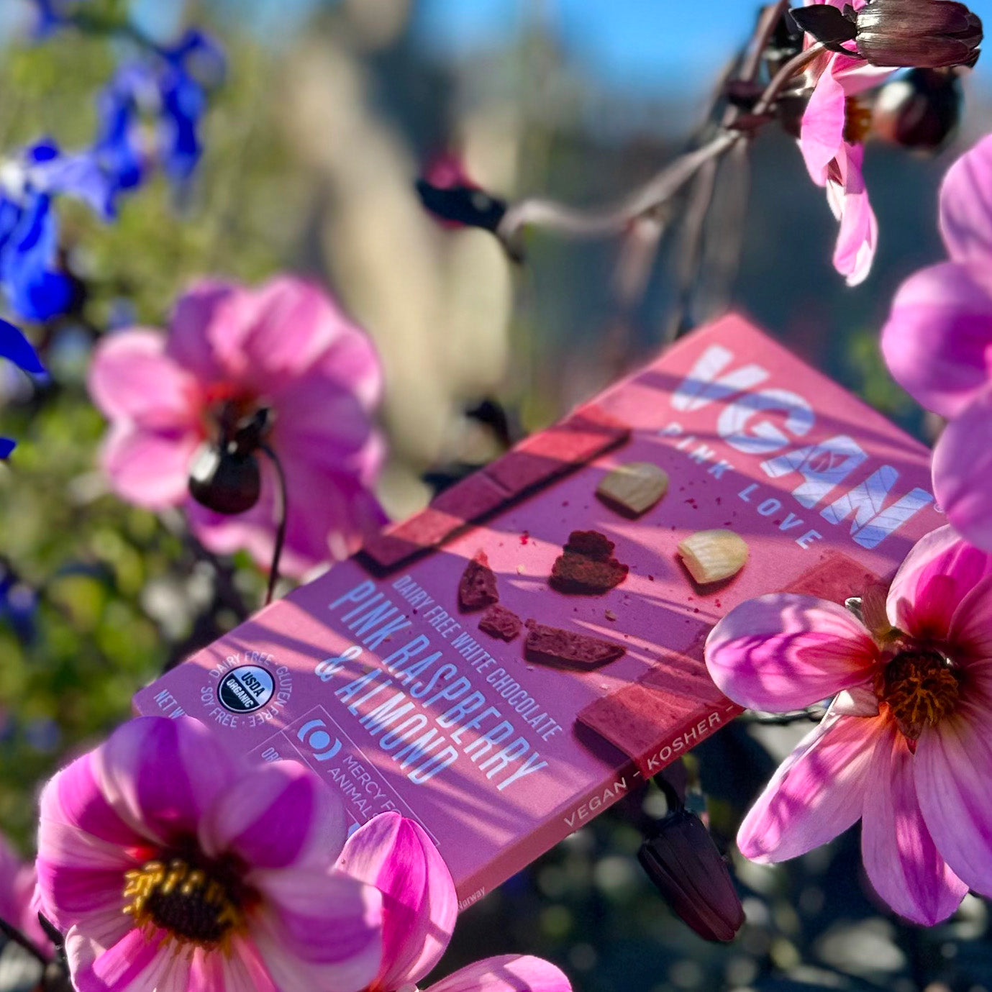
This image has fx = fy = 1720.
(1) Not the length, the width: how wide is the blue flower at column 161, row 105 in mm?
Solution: 32
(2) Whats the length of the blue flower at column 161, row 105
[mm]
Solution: 53
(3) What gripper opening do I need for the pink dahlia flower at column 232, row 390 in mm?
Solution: 81
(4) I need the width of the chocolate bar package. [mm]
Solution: 69
